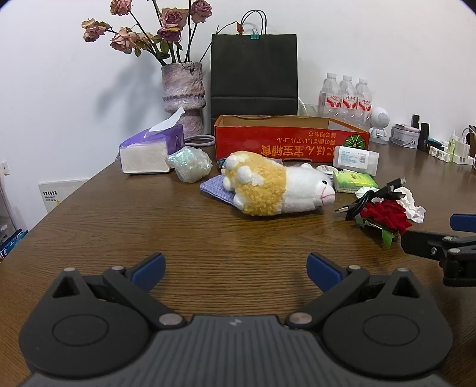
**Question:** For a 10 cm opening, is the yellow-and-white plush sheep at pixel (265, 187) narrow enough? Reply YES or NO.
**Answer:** YES

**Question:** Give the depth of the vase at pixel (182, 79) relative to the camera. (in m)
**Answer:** ~0.556 m

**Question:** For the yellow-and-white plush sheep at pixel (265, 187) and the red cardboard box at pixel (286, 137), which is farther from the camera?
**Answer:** The red cardboard box

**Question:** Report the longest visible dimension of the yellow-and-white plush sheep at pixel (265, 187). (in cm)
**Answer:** ~13.6 cm

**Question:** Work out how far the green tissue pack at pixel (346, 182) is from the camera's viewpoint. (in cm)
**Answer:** ~29.4 cm

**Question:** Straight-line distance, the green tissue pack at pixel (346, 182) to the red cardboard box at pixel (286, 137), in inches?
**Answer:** ~6.2 in

